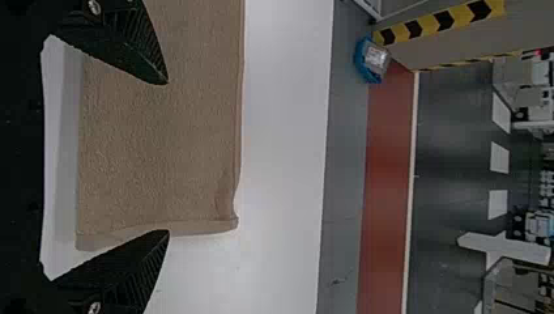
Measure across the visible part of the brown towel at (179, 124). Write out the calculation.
Physical size: about 16.4 cm
Edges: (79, 123), (239, 126)
Size in the image = sqrt((239 - 79)^2 + (126 - 123)^2) = 160 px
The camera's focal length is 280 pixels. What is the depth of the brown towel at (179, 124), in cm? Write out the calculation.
Distance = focal length * physical size / size in the image = 280 * 16.4 / 160 = 28.7 cm
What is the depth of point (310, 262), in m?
0.454
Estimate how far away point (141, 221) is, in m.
0.278
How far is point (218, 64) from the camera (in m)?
0.337
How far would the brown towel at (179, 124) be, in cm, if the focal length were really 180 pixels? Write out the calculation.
Distance = focal length * physical size / size in the image = 180 * 16.4 / 160 = 18.4 cm
